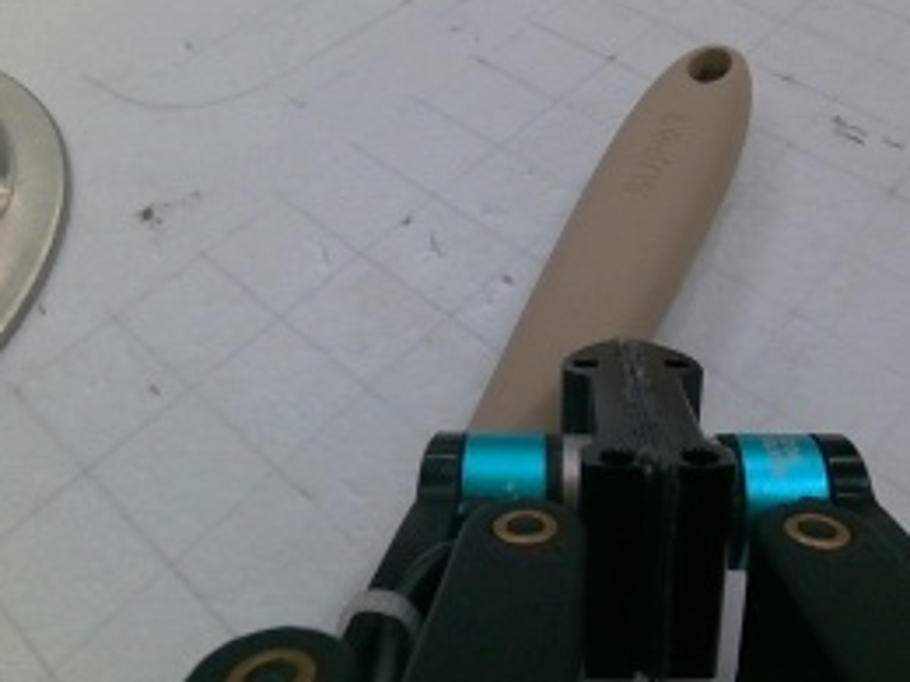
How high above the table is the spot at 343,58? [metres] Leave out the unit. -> 0.000
